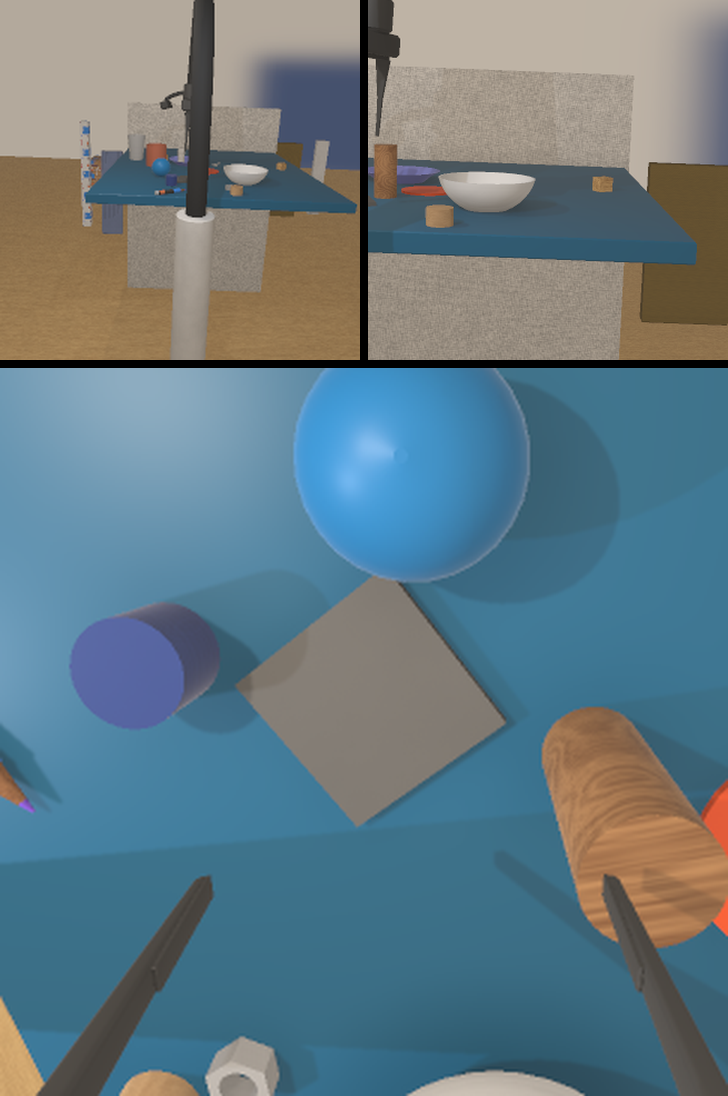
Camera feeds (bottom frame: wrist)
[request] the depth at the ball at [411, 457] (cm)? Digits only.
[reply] 15.4
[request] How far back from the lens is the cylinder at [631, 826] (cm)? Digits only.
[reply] 15.4
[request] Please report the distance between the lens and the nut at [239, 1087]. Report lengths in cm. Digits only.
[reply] 31.0
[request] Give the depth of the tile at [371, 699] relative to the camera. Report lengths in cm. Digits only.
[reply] 24.0
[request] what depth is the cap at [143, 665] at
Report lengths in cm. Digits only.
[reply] 22.1
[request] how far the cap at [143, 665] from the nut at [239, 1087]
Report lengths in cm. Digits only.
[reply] 19.9
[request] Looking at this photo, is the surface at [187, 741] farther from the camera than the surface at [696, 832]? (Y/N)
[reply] Y.
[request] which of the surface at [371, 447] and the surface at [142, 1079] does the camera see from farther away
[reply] surface at [142, 1079]
